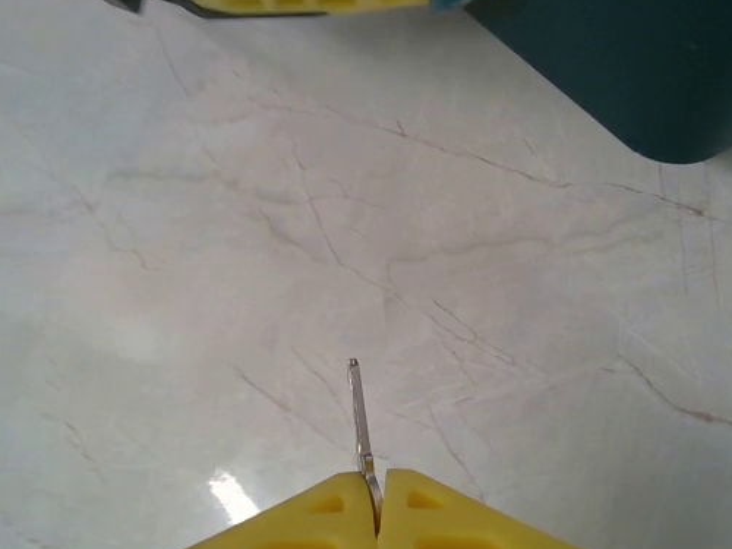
In the depth comparison of point (315, 510) and point (461, 22), the closer one is point (315, 510).
Of point (641, 507) and point (10, 381), the one nearer the lens is point (641, 507).
Between point (34, 355) and point (523, 535), the nearer to the camera turns out to be point (523, 535).
The estimated depth of point (191, 300) from the camera is 0.213 m.
From point (461, 22) to point (641, 507) it is 0.169 m.
